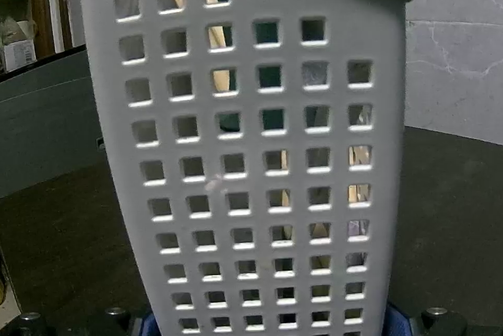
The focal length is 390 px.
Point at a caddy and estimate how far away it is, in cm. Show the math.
Location: (250, 163)
Edges: (106, 146), (402, 147)
Size in pixels = sqrt((402 - 106)^2 + (147 - 146)^2) = 296 px
True size ≈ 6.6 cm
Depth = focal length * true size / size in pixels = 390 * 6.6 / 296 = 8.7 cm
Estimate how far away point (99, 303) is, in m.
0.201
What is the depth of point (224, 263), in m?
0.096
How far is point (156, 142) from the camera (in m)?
0.082
